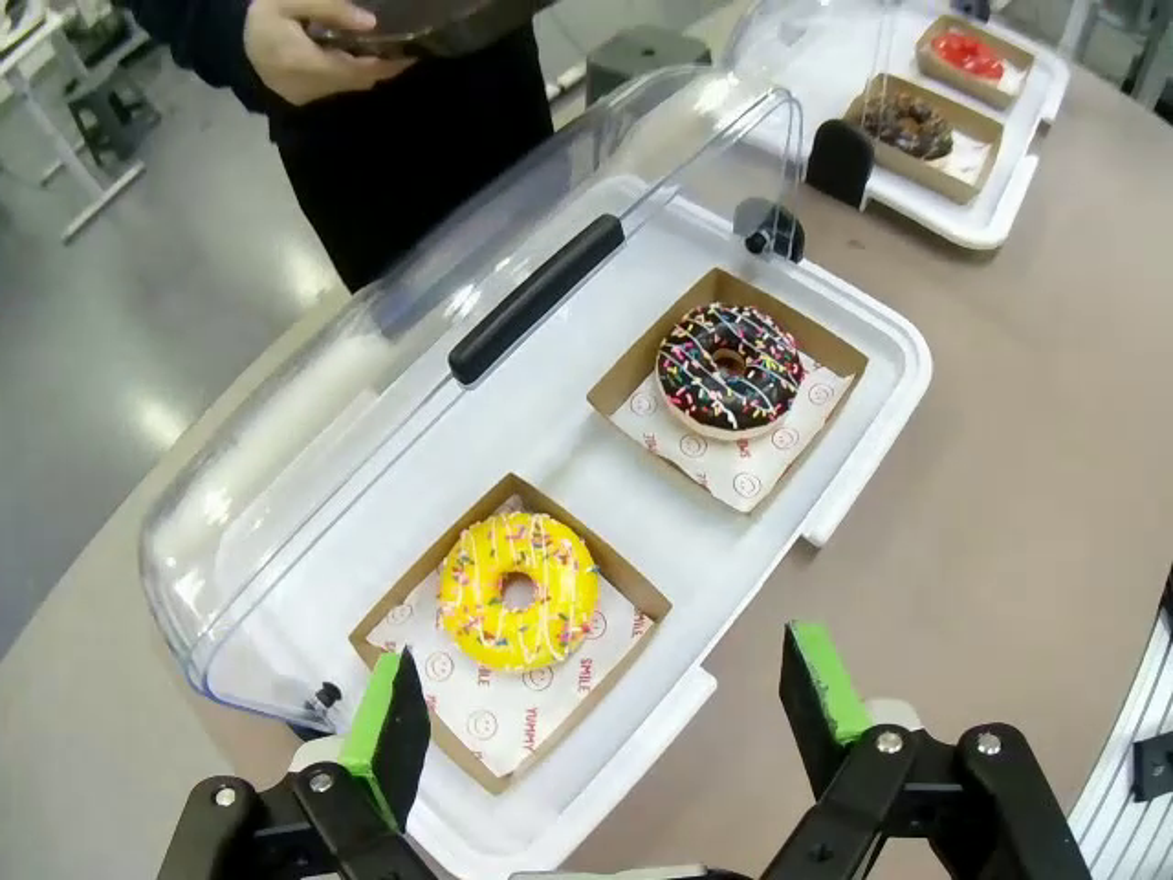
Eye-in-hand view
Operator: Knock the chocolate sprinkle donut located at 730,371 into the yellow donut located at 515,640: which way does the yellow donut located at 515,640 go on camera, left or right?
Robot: left
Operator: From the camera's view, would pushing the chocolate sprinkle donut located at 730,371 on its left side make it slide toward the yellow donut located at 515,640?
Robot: no
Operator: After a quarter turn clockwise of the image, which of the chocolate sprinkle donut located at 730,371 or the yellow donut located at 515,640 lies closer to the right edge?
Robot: the chocolate sprinkle donut
